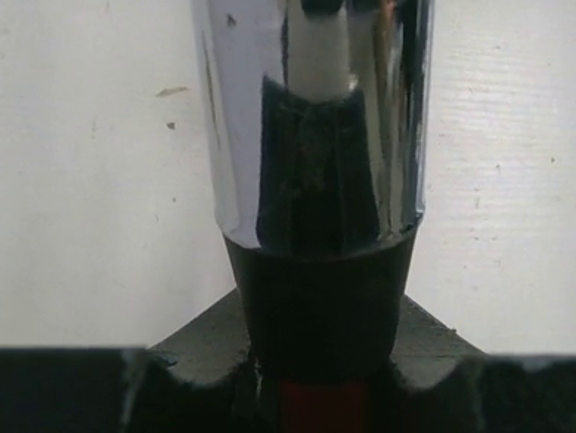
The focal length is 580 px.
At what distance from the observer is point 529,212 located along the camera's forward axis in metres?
0.286

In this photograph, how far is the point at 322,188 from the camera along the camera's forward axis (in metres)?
0.062

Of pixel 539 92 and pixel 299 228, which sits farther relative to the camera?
pixel 539 92

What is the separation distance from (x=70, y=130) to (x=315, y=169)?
0.243 metres

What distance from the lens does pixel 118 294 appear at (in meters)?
0.279

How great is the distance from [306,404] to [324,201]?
3.1 centimetres

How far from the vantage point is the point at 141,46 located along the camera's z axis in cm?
27.8

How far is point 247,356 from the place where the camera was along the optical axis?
7.8 cm

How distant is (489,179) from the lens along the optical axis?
0.285 metres

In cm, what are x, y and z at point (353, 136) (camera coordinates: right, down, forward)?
(0.7, -0.8, 6.1)

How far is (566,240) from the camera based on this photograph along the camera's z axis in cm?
28.7

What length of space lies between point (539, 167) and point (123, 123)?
0.207m

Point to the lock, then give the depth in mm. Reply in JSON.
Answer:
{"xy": [309, 45], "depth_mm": 55}

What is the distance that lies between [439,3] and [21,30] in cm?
20.4

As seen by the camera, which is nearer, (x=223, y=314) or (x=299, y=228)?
(x=299, y=228)

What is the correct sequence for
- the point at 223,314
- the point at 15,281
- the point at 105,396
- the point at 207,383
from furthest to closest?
the point at 15,281 → the point at 223,314 → the point at 207,383 → the point at 105,396

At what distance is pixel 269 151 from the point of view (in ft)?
0.200

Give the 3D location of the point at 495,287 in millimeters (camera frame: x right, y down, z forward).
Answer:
(104, 35, 286)
